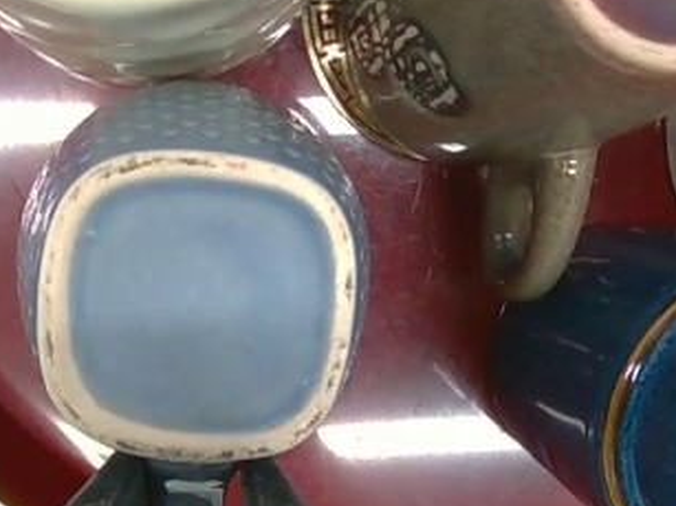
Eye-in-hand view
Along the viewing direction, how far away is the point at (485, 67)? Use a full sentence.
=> Looking through the camera, the point at (485, 67) is about 141 millimeters away.
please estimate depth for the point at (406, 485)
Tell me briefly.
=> The camera depth at the point at (406, 485) is 216 millimeters.
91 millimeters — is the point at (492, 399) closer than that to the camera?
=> no
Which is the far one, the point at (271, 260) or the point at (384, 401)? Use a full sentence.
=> Measured from the camera, the farther of the point at (271, 260) and the point at (384, 401) is the point at (384, 401).
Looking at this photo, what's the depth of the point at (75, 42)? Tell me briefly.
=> The point at (75, 42) sits 143 millimeters from the camera.
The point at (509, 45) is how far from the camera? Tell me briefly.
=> The depth of the point at (509, 45) is 133 millimeters.
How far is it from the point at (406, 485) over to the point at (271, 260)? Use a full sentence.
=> Measured point to point, the point at (406, 485) and the point at (271, 260) are 119 millimeters apart.
